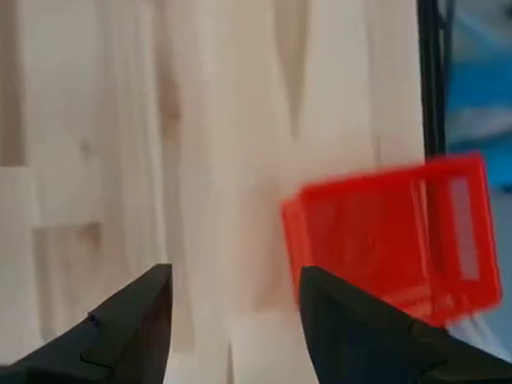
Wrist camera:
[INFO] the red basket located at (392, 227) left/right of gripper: Right.
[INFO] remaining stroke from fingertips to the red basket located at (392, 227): 21.3 centimetres.
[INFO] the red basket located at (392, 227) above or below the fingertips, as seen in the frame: Above.
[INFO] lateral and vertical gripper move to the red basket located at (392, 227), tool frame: 13.9 centimetres right, then 6.9 centimetres down.
